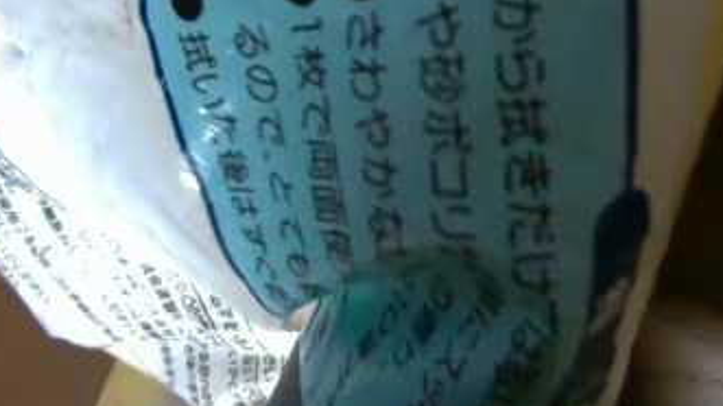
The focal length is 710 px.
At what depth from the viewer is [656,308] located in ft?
0.294

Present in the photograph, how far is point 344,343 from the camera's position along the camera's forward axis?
74 mm

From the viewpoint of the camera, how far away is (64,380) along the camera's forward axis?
227 millimetres

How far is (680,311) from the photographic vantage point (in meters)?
0.088

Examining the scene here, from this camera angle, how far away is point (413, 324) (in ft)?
0.232

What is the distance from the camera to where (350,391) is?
70mm

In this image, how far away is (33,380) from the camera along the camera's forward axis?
0.245 metres

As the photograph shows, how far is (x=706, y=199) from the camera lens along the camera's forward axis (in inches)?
3.10

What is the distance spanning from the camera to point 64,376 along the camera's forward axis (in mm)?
226
